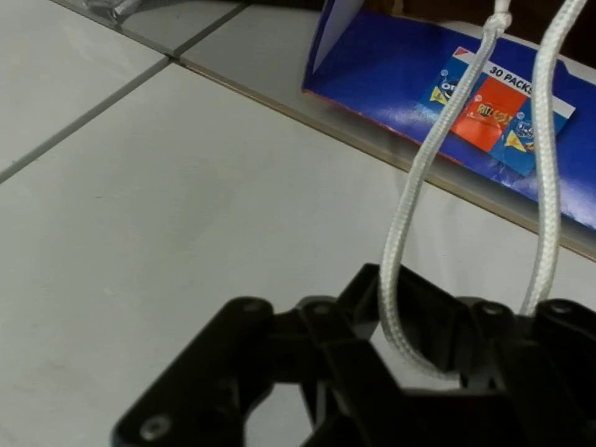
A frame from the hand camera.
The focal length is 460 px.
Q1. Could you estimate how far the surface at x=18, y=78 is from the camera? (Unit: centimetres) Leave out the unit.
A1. 31.4

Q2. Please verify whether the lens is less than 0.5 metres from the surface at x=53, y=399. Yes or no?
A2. Yes

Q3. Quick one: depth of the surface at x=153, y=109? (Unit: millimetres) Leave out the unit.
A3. 313

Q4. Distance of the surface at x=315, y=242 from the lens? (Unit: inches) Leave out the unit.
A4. 10.4

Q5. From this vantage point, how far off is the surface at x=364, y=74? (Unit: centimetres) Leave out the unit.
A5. 30.7

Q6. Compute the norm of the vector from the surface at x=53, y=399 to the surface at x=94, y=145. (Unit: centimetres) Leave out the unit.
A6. 15.5

